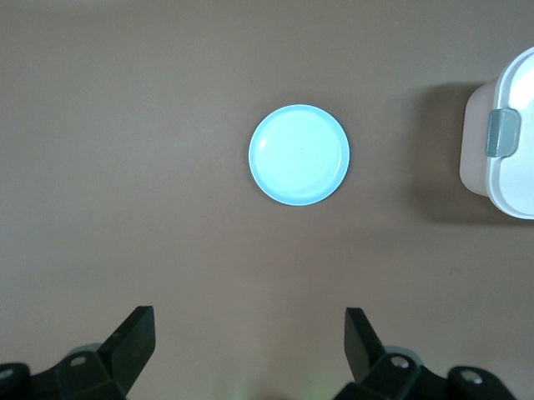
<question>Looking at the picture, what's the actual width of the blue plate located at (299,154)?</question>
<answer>About 18.4 cm across.</answer>
